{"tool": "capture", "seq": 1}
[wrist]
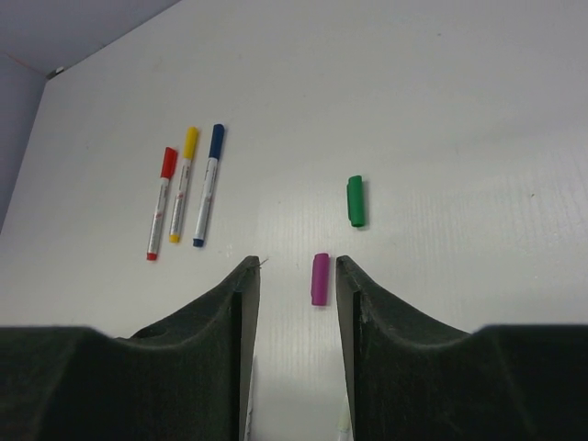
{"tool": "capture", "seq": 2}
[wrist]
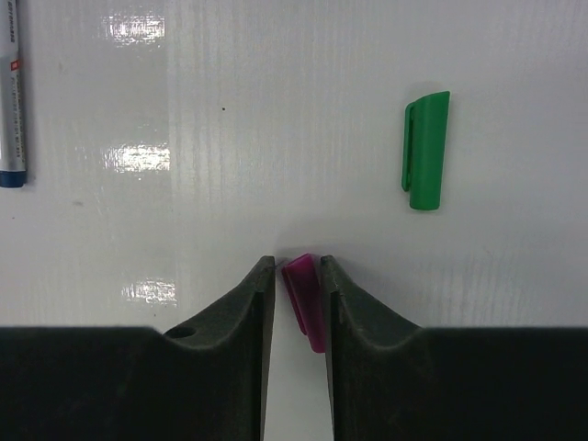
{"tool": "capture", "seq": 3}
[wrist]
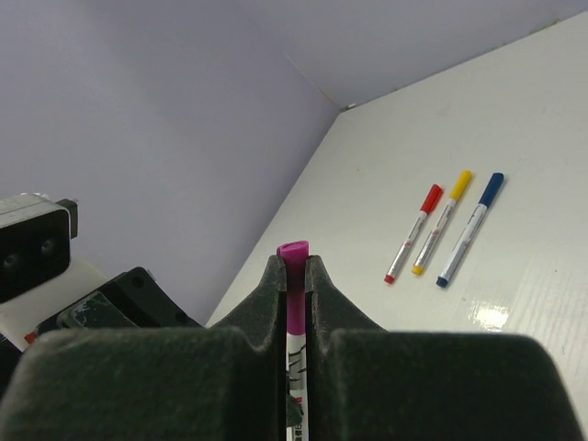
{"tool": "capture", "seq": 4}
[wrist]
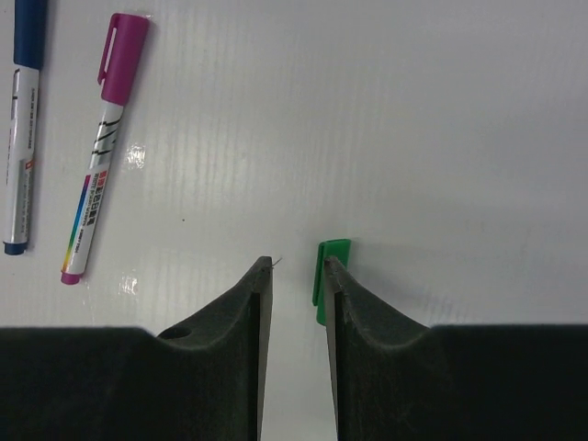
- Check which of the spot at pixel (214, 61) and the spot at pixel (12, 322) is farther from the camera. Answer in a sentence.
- I think the spot at pixel (12, 322).
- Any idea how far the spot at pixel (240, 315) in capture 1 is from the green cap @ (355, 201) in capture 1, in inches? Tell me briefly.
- Close to 8.2 inches.
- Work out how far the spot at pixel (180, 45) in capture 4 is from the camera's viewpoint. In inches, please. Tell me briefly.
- Somewhere near 6.7 inches.
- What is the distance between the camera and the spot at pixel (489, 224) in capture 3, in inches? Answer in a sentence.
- Its depth is about 14.6 inches.
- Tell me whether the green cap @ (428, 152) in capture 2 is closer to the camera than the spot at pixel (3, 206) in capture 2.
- Yes
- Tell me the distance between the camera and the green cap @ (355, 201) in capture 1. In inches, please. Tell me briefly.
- Roughly 11.5 inches from the viewpoint.
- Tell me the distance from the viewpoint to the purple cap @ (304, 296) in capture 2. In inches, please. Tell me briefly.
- 5.8 inches or so.
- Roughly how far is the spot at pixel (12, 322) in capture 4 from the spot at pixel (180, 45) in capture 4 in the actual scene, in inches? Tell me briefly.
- Roughly 7.4 inches.
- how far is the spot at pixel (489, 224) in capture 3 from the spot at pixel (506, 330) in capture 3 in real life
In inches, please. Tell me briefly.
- Roughly 4.7 inches in a straight line.
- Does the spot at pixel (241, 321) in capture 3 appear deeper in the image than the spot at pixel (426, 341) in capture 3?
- Yes
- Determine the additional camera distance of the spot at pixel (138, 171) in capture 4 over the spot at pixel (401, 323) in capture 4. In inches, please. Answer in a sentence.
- My estimate is 4.1 inches.
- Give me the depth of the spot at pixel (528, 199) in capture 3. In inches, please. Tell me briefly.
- Depth: 13.9 inches.
